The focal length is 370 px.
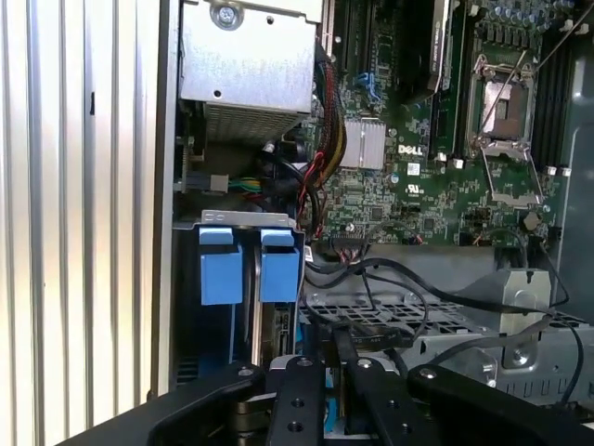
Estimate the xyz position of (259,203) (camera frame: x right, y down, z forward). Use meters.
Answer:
(-0.028, -0.019, 0.279)

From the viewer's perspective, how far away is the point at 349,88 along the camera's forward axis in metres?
0.332

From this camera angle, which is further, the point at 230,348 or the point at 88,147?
the point at 88,147

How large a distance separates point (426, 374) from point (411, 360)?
20.4cm

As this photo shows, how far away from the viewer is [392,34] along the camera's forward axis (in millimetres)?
337

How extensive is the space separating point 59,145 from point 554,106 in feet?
1.573

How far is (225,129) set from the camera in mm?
239

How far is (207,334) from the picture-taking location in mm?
313

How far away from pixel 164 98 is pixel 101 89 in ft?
0.614

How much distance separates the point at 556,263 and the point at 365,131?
273 millimetres

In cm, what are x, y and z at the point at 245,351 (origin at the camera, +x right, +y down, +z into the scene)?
(-2.9, 7.2, 21.2)

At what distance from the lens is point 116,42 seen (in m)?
0.305

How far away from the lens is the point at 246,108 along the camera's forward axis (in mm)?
173

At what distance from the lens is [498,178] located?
0.384 metres

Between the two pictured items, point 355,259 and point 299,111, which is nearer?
point 299,111

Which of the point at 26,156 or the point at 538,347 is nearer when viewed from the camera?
the point at 26,156

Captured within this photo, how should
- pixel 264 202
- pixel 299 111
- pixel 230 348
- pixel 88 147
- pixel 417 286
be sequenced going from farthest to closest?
pixel 417 286
pixel 88 147
pixel 264 202
pixel 230 348
pixel 299 111

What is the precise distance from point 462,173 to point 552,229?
13.3cm

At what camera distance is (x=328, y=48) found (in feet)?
1.026

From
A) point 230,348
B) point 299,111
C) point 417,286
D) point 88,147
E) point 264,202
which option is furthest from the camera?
point 417,286

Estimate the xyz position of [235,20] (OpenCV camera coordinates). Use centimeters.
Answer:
(-2.8, -9.5, 16.8)

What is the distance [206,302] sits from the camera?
18.4 cm

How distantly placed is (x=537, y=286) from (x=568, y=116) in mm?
212
